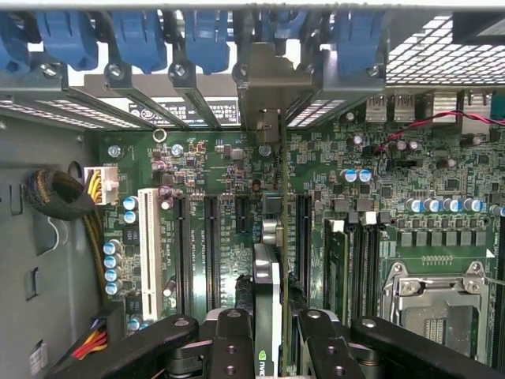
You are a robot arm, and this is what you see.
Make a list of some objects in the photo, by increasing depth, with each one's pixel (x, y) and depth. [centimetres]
- blue plastic clip: [139, 38]; 8.2 cm
- blue plastic clip: [69, 37]; 8.3 cm
- blue plastic clip: [357, 33]; 8.3 cm
- blue plastic clip: [207, 46]; 8.6 cm
- blue plastic clip: [287, 28]; 8.9 cm
- black cable bundle: [54, 193]; 14.9 cm
- white power connector: [108, 176]; 19.2 cm
- white PCI slot: [149, 222]; 19.9 cm
- silver capacitor: [111, 247]; 20.4 cm
- silver capacitor: [110, 261]; 20.5 cm
- black memory slot: [373, 231]; 20.6 cm
- black memory slot: [242, 202]; 20.8 cm
- black memory slot: [303, 201]; 20.8 cm
- black memory slot: [211, 208]; 20.9 cm
- green motherboard: [409, 238]; 21.1 cm
- black memory slot: [182, 240]; 21.1 cm
- black memory slot: [357, 307]; 21.6 cm

